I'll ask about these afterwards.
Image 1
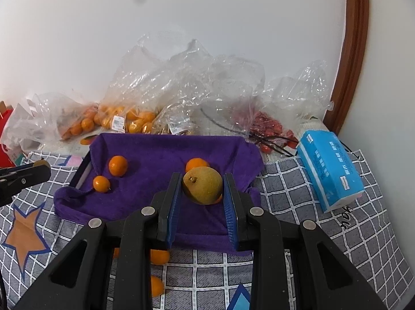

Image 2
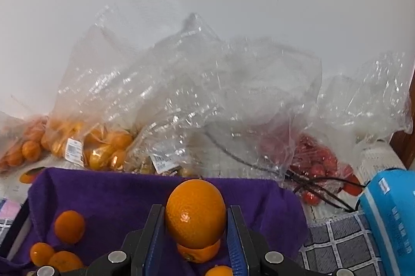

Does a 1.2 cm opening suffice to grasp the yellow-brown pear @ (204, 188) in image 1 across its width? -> no
